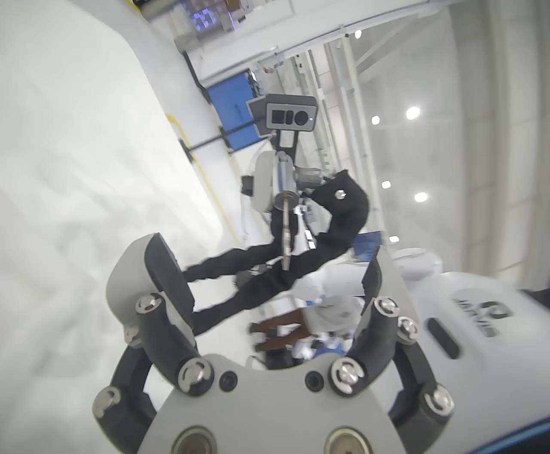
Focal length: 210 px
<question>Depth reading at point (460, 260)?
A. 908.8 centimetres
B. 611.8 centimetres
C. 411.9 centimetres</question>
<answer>C. 411.9 centimetres</answer>
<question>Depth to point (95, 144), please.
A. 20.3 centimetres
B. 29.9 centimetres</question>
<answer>B. 29.9 centimetres</answer>
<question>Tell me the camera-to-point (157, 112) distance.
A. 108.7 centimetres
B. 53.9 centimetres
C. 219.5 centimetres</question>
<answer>B. 53.9 centimetres</answer>
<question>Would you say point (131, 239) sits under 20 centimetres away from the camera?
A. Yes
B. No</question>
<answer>B. No</answer>
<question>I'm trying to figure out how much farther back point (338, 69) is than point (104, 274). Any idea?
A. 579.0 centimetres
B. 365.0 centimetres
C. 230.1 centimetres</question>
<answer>B. 365.0 centimetres</answer>
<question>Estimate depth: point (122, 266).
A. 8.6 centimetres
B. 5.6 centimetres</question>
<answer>A. 8.6 centimetres</answer>
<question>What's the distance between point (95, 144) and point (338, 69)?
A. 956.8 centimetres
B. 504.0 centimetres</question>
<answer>B. 504.0 centimetres</answer>
